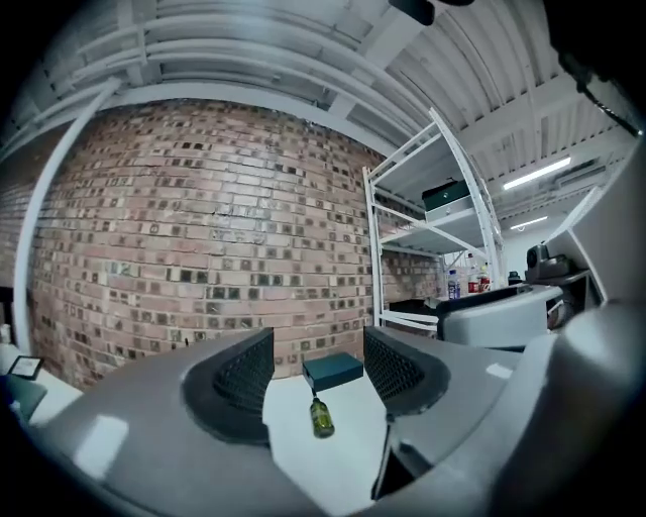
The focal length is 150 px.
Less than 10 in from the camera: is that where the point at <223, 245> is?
no

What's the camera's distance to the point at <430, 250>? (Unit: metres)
1.153

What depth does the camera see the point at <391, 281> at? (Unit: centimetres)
96.3

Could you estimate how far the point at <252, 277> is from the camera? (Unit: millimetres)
598

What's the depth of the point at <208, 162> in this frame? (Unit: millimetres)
567

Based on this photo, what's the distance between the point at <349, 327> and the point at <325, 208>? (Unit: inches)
26.0

